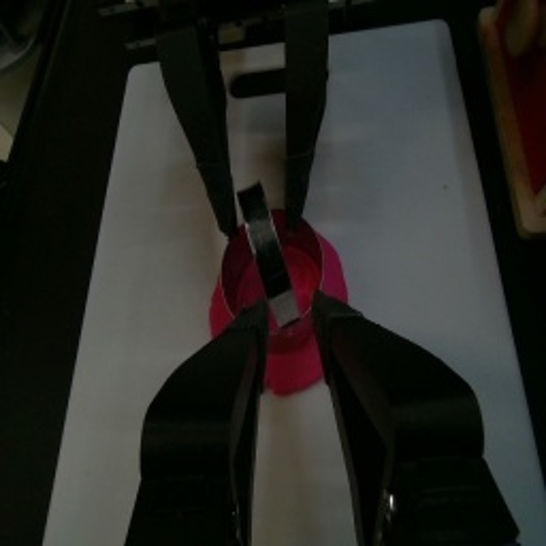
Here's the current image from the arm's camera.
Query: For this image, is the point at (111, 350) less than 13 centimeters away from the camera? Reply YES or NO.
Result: NO
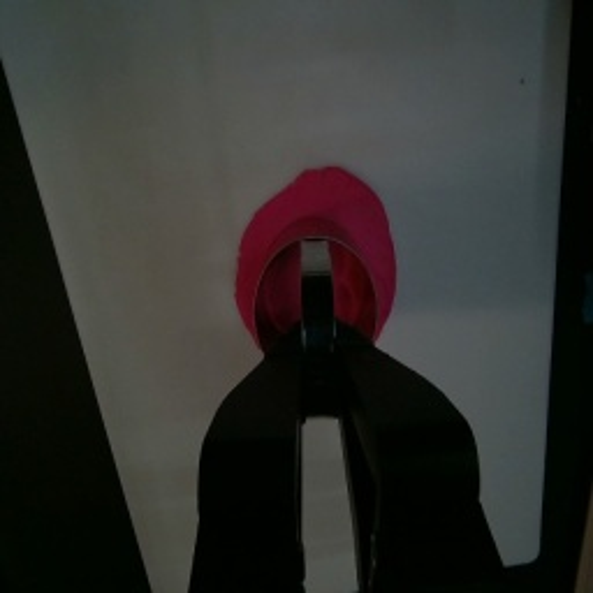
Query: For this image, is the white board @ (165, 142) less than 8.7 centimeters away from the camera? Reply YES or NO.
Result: NO
